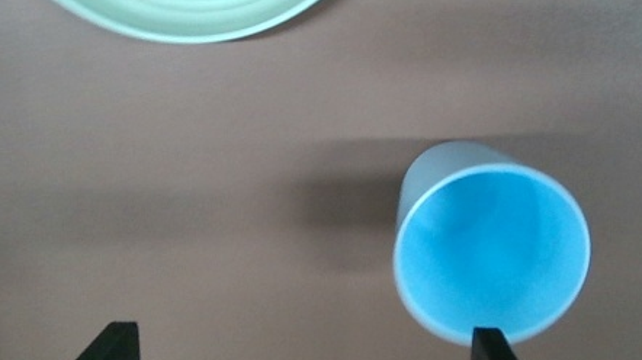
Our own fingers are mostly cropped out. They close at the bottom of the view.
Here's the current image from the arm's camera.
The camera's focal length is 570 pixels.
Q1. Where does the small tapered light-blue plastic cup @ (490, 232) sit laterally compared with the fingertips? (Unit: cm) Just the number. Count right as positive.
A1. 8.8

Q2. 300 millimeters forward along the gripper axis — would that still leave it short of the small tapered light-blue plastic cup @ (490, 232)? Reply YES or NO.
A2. NO

